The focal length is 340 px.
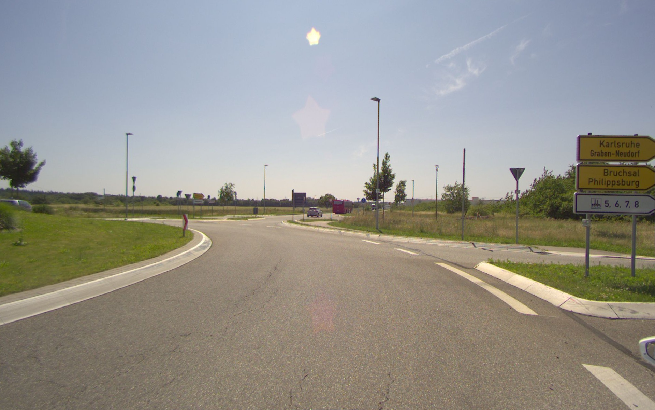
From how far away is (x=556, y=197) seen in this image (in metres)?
47.4

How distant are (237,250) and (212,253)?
1092mm

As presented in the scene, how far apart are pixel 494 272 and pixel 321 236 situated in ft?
27.8

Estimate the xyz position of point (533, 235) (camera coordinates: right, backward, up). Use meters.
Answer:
(10.73, -17.74, -1.42)

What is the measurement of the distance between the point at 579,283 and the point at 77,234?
11.7 meters

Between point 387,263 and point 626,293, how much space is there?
4.49 m

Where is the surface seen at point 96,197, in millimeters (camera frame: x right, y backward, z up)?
(-29740, -42718, 1240)

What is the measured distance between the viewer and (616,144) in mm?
6701

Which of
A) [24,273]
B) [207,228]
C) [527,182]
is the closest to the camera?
[24,273]

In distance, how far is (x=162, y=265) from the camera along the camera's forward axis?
6.89 meters

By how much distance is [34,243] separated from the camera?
24.3ft

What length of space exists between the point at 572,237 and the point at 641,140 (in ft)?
39.5

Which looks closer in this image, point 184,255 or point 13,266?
point 13,266

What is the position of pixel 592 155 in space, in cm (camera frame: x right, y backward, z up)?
(527, -674, 100)

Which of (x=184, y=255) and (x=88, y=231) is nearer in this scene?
(x=184, y=255)

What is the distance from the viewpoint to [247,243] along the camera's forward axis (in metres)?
11.3

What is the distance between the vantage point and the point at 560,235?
676 inches

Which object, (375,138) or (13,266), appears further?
(375,138)

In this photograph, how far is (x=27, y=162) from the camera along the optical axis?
103ft

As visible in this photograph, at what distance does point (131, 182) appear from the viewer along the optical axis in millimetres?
31553

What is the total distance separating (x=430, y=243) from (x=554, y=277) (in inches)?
269

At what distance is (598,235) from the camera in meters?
16.6

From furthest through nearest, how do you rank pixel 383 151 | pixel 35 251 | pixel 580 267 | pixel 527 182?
pixel 527 182, pixel 383 151, pixel 580 267, pixel 35 251
